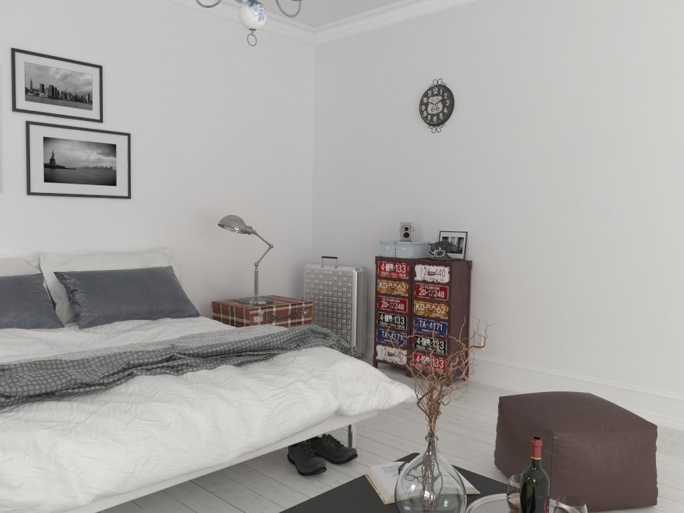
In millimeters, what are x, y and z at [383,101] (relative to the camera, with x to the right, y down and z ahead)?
(356, -1345, 5131)

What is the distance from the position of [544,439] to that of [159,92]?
12.1 ft

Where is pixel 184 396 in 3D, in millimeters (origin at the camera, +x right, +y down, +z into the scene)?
(-634, 564, 2389)

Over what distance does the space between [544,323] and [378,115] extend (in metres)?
2.27

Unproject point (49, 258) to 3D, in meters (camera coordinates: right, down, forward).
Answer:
(-1.95, 0.01, 3.95)

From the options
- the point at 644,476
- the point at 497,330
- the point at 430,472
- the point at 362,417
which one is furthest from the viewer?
the point at 497,330

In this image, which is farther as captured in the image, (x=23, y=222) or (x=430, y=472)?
(x=23, y=222)

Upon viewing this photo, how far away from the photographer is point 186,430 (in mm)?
2237

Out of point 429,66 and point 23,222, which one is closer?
point 23,222

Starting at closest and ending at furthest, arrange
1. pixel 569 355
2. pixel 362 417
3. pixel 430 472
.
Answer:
pixel 430 472 < pixel 362 417 < pixel 569 355

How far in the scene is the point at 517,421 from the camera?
270cm

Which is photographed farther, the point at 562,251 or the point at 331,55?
the point at 331,55

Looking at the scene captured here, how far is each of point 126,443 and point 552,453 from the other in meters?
1.69

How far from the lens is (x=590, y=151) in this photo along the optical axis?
12.8 feet

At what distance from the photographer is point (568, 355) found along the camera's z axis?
4.06 metres

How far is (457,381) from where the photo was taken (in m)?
4.56

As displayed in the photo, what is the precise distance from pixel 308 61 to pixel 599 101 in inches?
111

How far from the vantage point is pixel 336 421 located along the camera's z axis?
2886 mm

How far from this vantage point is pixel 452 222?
4.68 m

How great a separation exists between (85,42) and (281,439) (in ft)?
10.5

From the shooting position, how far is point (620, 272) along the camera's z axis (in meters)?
3.81

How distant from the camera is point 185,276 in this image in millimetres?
4827

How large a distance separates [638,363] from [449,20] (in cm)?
287
